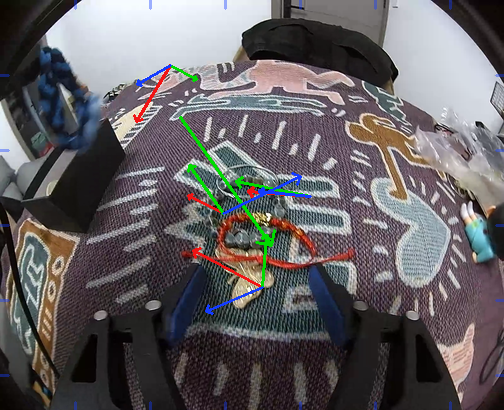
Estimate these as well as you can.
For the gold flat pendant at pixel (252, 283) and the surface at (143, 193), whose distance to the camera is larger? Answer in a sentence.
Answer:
It's the surface at (143, 193).
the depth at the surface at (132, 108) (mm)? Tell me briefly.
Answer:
Approximately 292 millimeters.
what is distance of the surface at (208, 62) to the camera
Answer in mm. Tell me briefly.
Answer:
About 1204 millimeters.
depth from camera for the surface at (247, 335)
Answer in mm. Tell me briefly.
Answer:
Maybe 99 millimeters.
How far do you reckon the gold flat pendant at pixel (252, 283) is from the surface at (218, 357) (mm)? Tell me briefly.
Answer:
Best guess: 52 millimeters.
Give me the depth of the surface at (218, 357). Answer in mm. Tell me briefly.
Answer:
Somewhere near 92 millimeters.
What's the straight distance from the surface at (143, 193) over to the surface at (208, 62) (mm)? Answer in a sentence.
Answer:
That's roughly 1664 millimeters.
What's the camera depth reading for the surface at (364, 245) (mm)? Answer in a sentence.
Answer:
It's 131 millimeters away.
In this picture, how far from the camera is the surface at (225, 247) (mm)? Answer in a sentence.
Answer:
I'd say 128 millimeters.
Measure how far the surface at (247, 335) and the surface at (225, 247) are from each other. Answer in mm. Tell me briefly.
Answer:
Around 59 millimeters.
